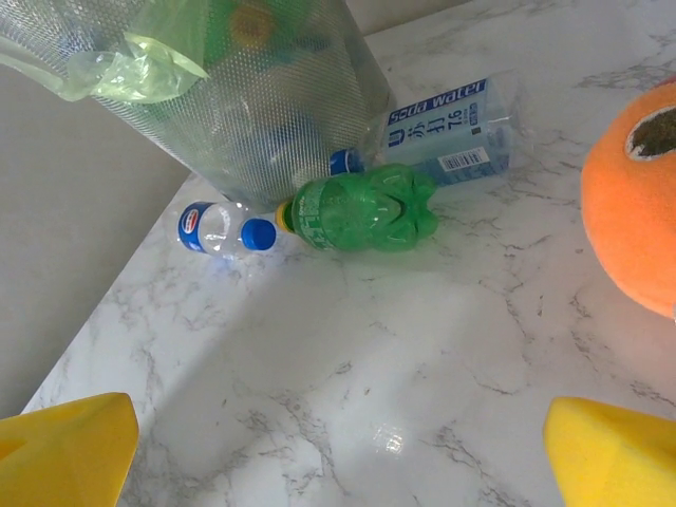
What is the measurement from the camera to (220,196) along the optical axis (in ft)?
1.830

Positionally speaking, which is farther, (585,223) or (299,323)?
(299,323)

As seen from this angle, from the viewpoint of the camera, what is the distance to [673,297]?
148mm

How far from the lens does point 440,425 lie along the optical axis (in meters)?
0.231

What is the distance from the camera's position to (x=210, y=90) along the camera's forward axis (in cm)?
30.4

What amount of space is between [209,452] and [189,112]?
0.262 m

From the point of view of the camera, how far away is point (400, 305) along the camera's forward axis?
0.291m

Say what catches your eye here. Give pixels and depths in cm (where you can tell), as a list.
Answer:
- small clear blue-capped bottle (217, 227)
- loose pale green liner (137, 58): 26.7 cm
- blue-labelled bottle (449, 132): 27.9 cm
- green bottle (364, 211): 28.3 cm
- orange fish toy (634, 201): 15.3 cm

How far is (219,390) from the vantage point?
34.9 centimetres

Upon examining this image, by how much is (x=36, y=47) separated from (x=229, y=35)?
0.122m

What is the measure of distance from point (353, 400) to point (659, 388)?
0.536 feet

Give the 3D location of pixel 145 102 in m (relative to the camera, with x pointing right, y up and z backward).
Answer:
(-0.143, 0.114, -0.306)

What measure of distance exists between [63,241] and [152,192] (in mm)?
154

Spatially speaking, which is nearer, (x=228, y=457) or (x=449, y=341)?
(x=449, y=341)

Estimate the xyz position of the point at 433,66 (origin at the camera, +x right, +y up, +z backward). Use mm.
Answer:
(100, 200, -434)

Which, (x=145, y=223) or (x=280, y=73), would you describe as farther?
(x=145, y=223)

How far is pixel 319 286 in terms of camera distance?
34.8 cm

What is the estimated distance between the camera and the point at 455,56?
16.55 inches
